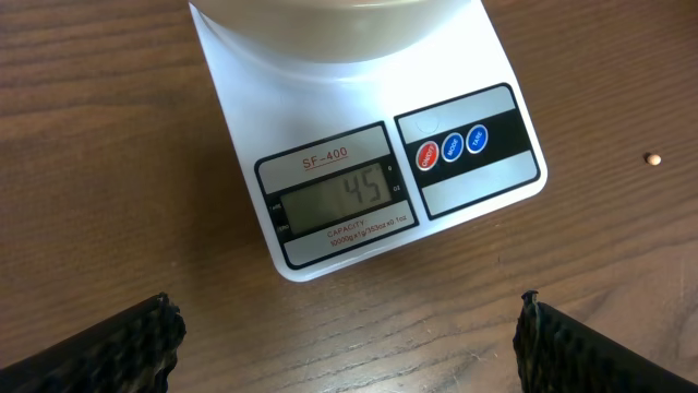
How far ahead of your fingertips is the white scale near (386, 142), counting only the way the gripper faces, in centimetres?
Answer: 9.8 cm
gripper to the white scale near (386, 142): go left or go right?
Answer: right
